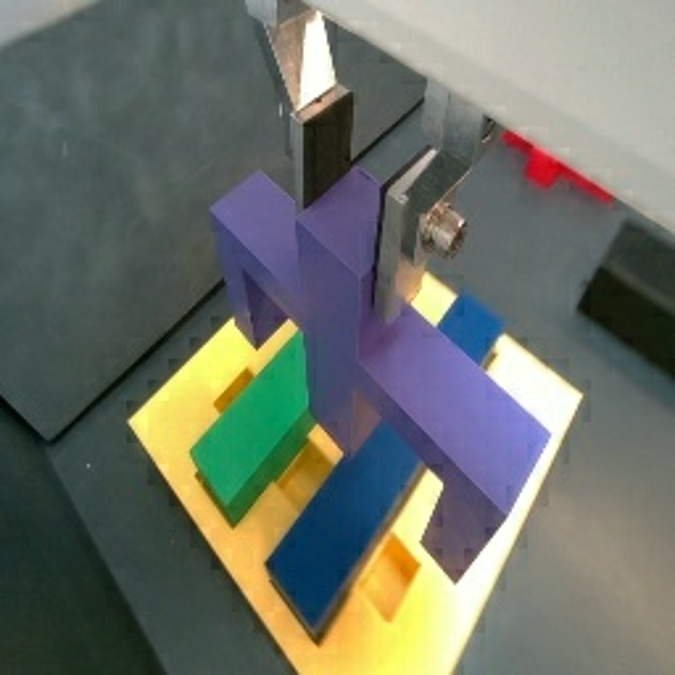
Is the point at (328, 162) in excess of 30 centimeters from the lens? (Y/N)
N
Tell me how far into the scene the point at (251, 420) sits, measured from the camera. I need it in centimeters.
Roughly 25.6 centimeters from the viewpoint.
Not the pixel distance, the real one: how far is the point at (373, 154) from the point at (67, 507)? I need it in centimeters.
Around 42.2 centimeters, point to point.
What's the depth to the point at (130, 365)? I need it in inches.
It's about 14.2 inches away.
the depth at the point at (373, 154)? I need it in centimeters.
Roughly 51.5 centimeters from the viewpoint.
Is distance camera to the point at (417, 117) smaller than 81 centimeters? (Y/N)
Y
